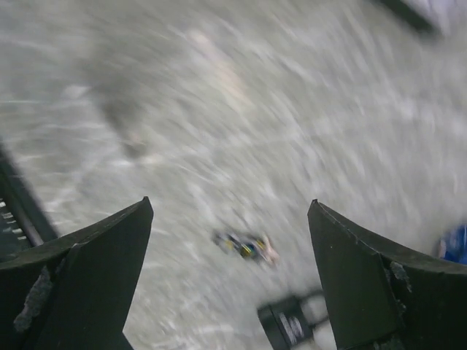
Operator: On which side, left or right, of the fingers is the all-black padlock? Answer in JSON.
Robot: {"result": "right"}
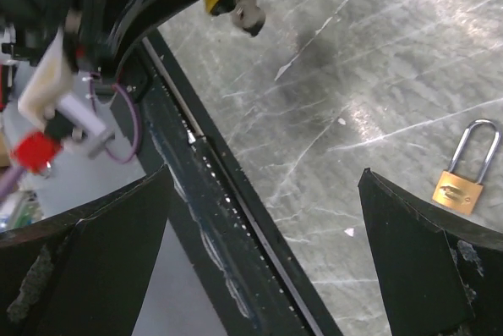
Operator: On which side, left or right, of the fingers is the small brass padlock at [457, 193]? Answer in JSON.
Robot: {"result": "right"}
